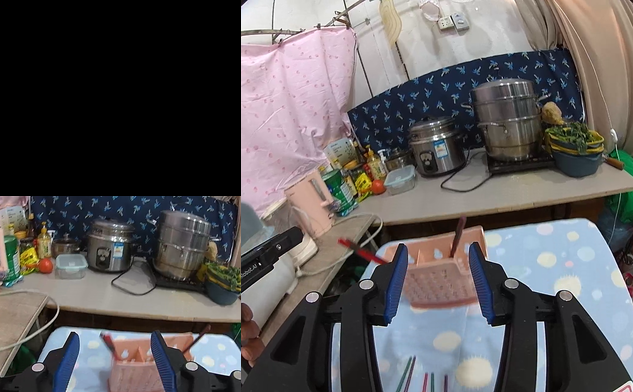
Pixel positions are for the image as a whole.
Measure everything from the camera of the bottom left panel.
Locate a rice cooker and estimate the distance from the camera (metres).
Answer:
[109, 250], 0.779 metres

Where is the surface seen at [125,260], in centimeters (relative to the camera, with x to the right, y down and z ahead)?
(2.5, -17.2, 85.0)

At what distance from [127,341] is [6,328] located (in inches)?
13.30

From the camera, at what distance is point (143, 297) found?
0.703 metres

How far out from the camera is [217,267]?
0.703m

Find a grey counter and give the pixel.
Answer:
(141, 301)

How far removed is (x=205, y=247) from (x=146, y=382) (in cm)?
67.8

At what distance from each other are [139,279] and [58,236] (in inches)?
26.21

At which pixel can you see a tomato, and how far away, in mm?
(45, 265), 754 mm

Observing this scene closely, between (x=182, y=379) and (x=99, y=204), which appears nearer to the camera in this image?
(x=182, y=379)

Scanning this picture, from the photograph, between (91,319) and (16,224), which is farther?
(16,224)

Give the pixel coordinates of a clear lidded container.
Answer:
[70, 266]

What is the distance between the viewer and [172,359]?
86 mm

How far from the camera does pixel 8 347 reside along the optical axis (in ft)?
1.079

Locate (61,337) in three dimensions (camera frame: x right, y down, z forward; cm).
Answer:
(-18.6, 13.9, 49.6)

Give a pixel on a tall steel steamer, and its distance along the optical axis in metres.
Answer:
[182,244], 0.694 metres

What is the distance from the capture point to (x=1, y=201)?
2.133 feet

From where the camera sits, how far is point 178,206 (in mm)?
926

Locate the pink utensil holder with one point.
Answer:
(135,375)

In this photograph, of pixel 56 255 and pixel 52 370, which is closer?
pixel 52 370

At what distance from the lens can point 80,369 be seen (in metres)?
0.401

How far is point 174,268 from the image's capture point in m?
0.759

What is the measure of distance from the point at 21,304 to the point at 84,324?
0.873 ft
